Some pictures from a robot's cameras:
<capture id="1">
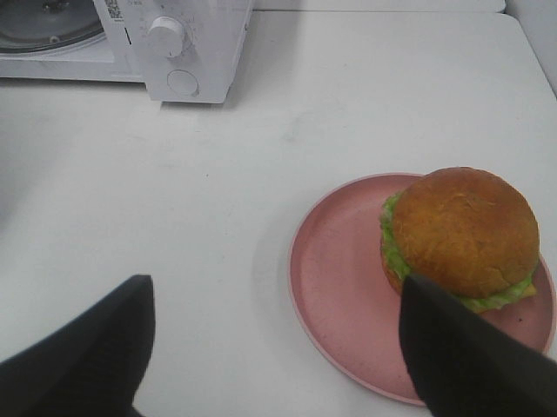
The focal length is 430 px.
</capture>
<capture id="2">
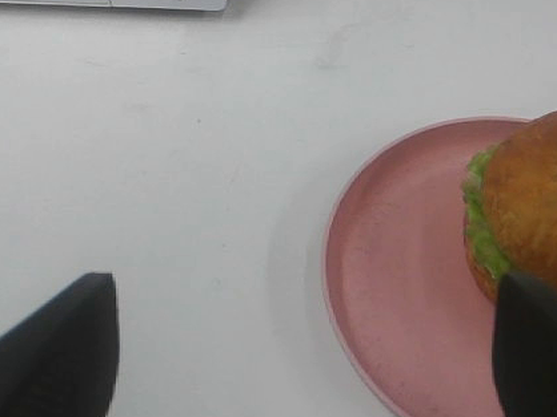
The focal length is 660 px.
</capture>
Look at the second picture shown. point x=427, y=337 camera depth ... 36.3 cm
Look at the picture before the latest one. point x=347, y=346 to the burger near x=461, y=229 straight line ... 12.6 cm
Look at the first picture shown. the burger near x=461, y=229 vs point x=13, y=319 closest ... The burger near x=461, y=229
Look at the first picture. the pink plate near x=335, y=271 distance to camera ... 38.5 cm
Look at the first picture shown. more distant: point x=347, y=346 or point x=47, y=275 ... Point x=47, y=275
